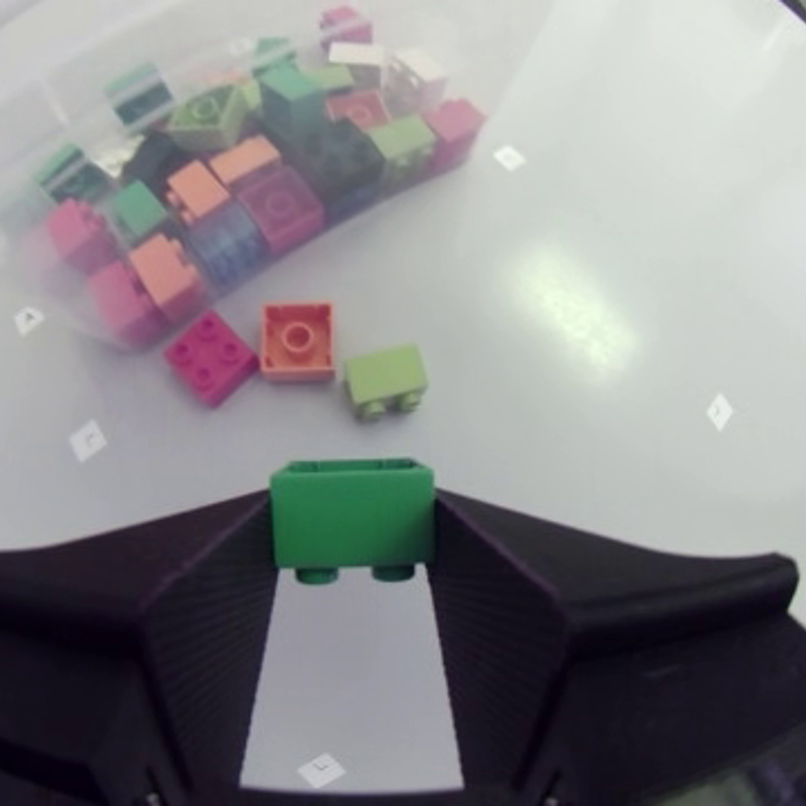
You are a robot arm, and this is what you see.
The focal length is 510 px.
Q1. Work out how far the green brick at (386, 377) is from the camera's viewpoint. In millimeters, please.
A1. Approximately 206 mm.

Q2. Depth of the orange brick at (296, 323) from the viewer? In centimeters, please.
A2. Estimated at 22.2 cm.

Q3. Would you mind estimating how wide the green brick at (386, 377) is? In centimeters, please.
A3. Looks like 3.1 cm.

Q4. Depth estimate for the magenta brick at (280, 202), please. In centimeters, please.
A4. The camera is 20.1 cm from the magenta brick at (280, 202).

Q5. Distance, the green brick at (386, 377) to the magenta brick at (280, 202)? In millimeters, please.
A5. ~84 mm

